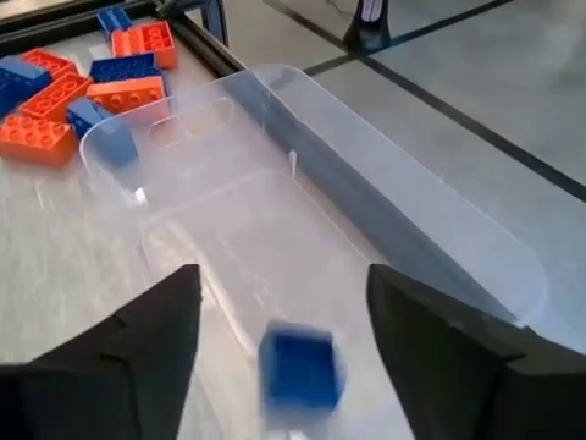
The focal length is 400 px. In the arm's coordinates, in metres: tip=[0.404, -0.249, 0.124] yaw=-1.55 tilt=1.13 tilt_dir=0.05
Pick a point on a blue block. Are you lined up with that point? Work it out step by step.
Blue block: pixel (297, 366)
Spot straight below the gripper: (277, 425)
Offset right in the image ~ 0.009 m
Offset up in the image ~ 0.016 m
Image right, in the arm's axes = (cos(yaw), sin(yaw)) = (cos(-1.55), sin(-1.55)) = (0.021, -1.000)
Image up, in the arm's axes = (-sin(yaw), cos(yaw)) = (1.000, 0.021)
Move = offset right * image right + offset up * image up = 0.009 * (0.021, -1.000) + 0.016 * (1.000, 0.021) = (0.016, -0.009) m
Goal = tip + move = (0.404, -0.249) + (0.016, -0.009) = (0.420, -0.258) m
Length of the move = sqrt(0.016**2 + (-0.009)**2) = 0.018 m
Lined up (within 0.02 m)? 0.018 < 0.02, so yes
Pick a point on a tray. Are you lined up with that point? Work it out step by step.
Tray: pixel (402, 220)
Spot straight below the gripper: (277, 425)
Offset right in the image ~ 0.078 m
Offset up in the image ~ 0.099 m
Image right, in the arm's axes = (cos(yaw), sin(yaw)) = (cos(-1.55), sin(-1.55)) = (0.021, -1.000)
Image up, in the arm's axes = (-sin(yaw), cos(yaw)) = (1.000, 0.021)
Move = offset right * image right + offset up * image up = 0.078 * (0.021, -1.000) + 0.099 * (1.000, 0.021) = (0.101, -0.076) m
Goal = tip + move = (0.404, -0.249) + (0.101, -0.076) = (0.505, -0.325) m
Length of the move = sqrt(0.101**2 + (-0.076)**2) = 0.126 m
Lined up (within 0.02 m)? 0.126 >= 0.02, so no
